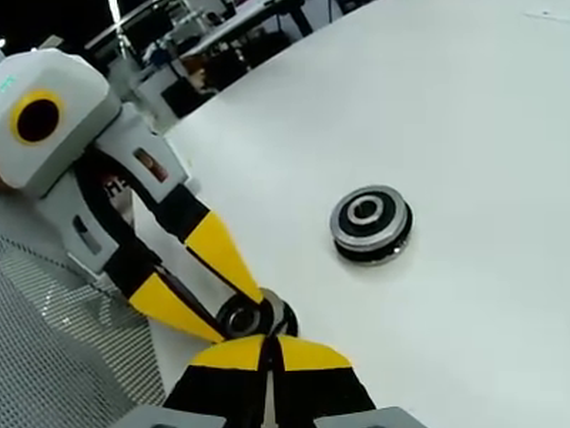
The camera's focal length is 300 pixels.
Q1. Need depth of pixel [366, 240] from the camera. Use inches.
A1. 5.5 in

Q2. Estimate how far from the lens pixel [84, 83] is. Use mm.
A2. 103 mm

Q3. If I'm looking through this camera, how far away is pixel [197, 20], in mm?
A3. 3171 mm

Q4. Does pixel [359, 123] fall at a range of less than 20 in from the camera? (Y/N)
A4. Y

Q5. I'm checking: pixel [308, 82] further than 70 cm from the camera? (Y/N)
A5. N

